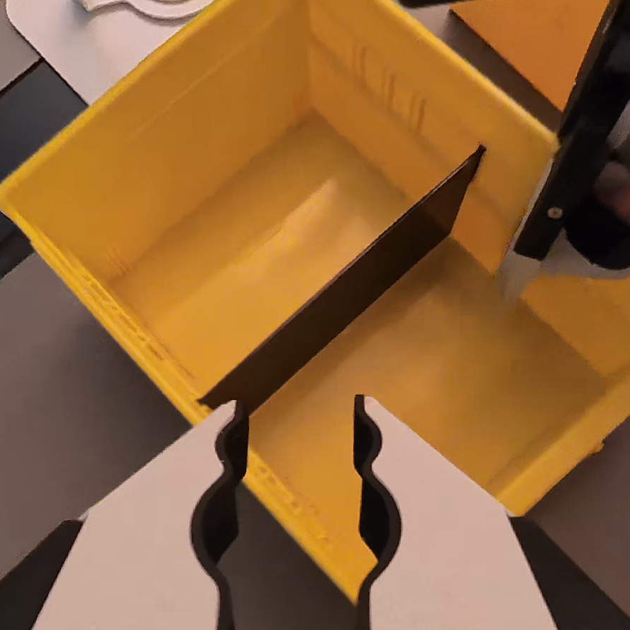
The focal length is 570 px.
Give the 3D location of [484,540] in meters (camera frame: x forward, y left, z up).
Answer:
(0.084, -0.027, -0.036)

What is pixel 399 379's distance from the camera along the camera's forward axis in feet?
1.176

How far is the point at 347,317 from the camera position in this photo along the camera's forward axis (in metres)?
0.361

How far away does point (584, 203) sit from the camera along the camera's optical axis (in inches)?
10.56

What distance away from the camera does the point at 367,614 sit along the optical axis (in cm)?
7.0

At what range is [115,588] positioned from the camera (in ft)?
0.242

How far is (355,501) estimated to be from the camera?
1.077 ft

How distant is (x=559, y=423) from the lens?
1.100 ft

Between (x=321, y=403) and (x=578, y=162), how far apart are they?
18.8 cm

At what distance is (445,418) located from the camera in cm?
34.6

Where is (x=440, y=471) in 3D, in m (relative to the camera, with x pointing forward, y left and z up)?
(0.102, -0.023, -0.030)

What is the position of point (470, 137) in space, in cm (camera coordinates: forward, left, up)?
(35.0, -8.5, 9.0)

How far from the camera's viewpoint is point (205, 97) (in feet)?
1.238
